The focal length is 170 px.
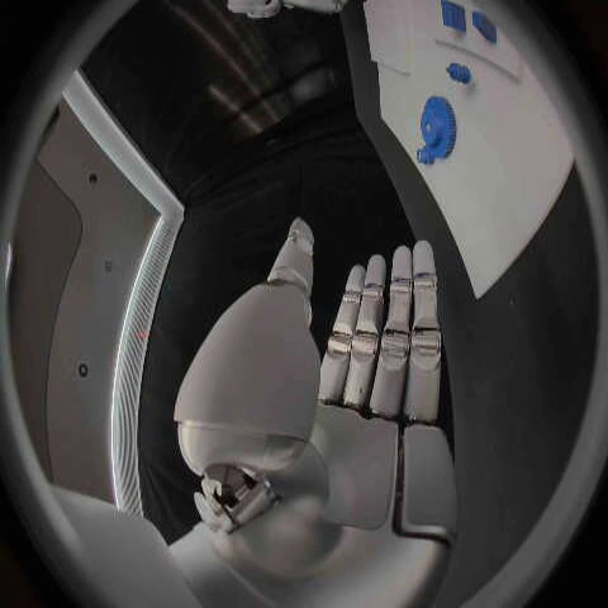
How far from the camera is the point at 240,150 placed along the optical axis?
1.170 meters

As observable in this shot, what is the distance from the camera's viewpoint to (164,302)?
46.43 inches

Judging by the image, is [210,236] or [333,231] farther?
[210,236]

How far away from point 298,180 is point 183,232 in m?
1.309

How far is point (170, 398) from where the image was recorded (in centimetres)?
82.4

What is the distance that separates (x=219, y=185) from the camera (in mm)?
1412

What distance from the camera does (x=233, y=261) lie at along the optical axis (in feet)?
3.080

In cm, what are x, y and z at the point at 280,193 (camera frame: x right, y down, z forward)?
(-16.2, -54.9, 97.8)

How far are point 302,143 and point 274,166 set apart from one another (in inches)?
9.83

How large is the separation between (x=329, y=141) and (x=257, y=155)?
614 millimetres

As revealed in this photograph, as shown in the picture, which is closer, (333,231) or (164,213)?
(333,231)

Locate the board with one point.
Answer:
[531,179]

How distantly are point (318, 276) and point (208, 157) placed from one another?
1.424 meters

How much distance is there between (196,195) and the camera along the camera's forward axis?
4.983 ft

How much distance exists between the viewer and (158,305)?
1.209m

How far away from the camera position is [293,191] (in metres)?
0.937

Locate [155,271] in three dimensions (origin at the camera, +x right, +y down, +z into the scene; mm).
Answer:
(-1467, -249, 1271)

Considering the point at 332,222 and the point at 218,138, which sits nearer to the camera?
the point at 332,222
